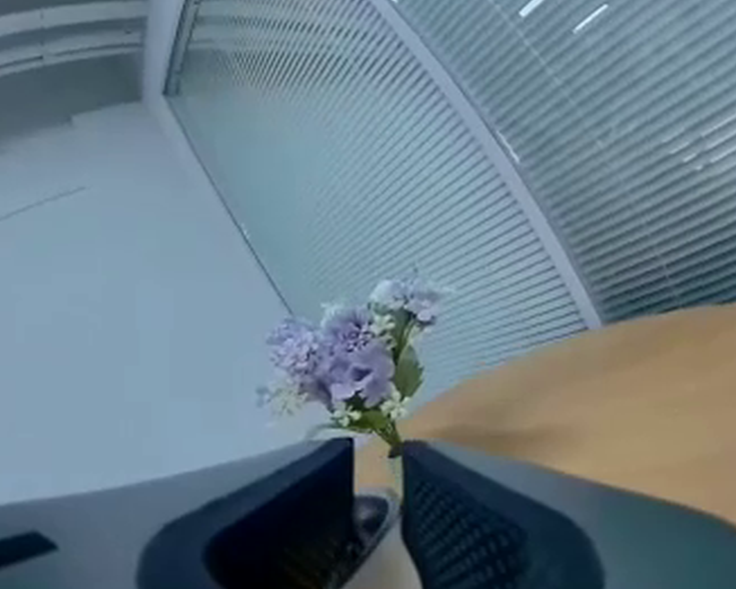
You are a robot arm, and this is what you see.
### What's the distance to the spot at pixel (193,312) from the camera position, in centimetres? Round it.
123 cm.

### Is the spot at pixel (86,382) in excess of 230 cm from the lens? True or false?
False.

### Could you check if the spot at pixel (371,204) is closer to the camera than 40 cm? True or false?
False.

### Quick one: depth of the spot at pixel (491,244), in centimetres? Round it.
70 cm.

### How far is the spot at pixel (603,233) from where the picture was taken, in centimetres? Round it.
54 cm.

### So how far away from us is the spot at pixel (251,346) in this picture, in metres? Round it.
1.29 m.

